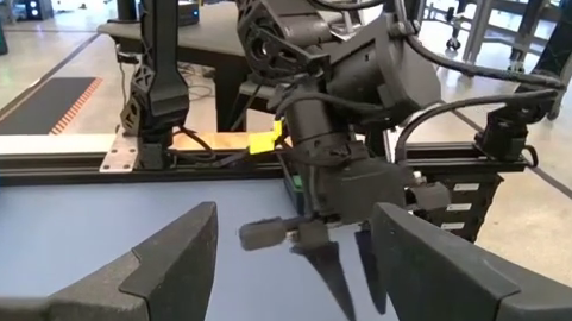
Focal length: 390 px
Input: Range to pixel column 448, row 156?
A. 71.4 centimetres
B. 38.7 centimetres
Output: A.
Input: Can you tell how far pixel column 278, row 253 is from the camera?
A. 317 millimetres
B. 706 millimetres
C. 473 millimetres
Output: C.
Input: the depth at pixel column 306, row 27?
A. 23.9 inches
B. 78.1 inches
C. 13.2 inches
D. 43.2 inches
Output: C.
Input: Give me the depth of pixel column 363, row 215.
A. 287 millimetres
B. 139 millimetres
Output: A.
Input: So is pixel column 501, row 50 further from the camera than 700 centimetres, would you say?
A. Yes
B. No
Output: B.
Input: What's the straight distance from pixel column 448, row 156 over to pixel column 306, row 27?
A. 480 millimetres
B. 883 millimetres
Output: A.
